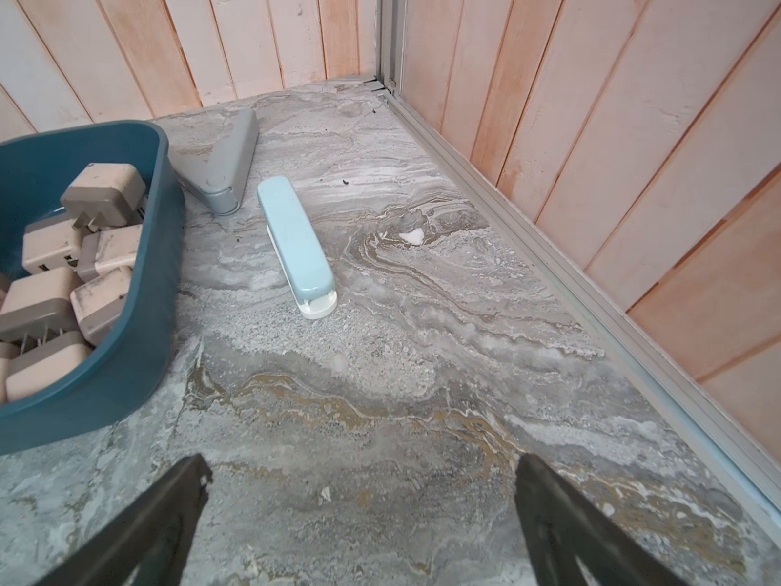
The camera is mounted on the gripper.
[INFO] the blue plastic bin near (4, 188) left-right relation to gripper: Left
[INFO] axial distance tip to the blue plastic bin: 21.9 cm
[INFO] fingers-to-blue plastic bin vertical offset, tool frame: Up 3.6 cm
